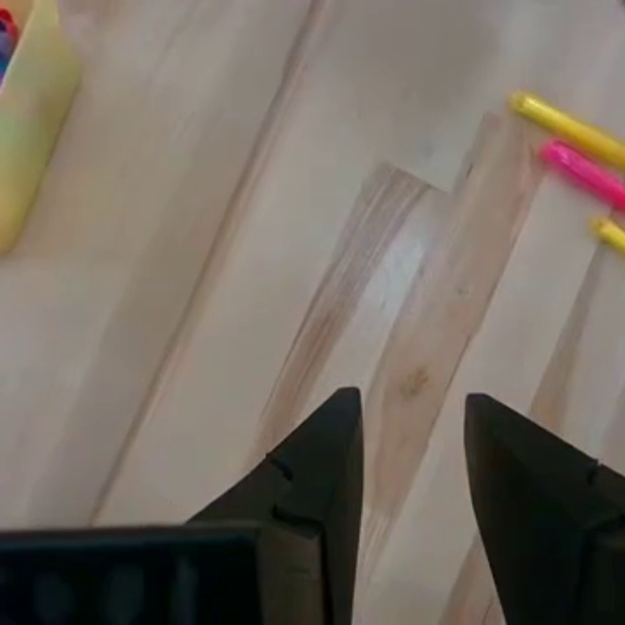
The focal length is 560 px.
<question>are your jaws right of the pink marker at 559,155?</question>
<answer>no</answer>
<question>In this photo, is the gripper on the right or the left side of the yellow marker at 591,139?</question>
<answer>left</answer>
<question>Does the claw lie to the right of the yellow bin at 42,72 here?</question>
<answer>yes</answer>
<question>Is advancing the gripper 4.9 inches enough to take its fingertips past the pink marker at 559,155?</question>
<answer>no</answer>
